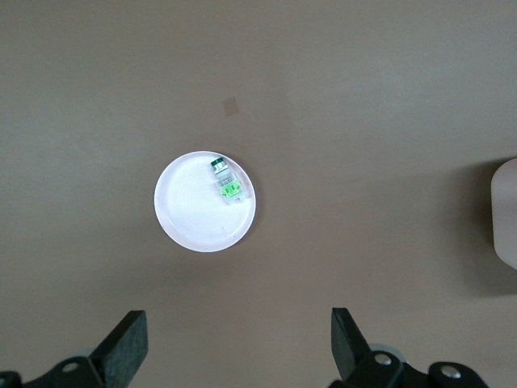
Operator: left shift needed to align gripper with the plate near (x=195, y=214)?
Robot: Yes.
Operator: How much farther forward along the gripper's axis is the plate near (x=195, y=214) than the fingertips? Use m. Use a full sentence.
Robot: The forward distance from the fingertips along the tool axis to the plate near (x=195, y=214) is 0.422 m.
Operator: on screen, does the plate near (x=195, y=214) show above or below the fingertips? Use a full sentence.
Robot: The plate near (x=195, y=214) appears above the fingertips in the image.
